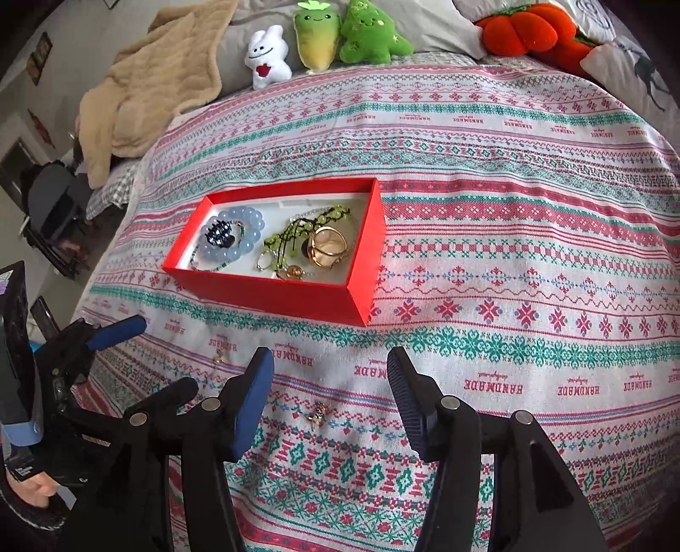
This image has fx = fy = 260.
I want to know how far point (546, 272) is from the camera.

about 5.9 inches

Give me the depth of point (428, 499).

about 4.2 inches

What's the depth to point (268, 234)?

about 8.3 inches

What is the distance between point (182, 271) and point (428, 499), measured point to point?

about 9.7 inches

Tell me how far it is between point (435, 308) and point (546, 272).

about 3.9 inches

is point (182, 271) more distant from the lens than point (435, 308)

yes

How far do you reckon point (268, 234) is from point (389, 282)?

about 4.1 inches

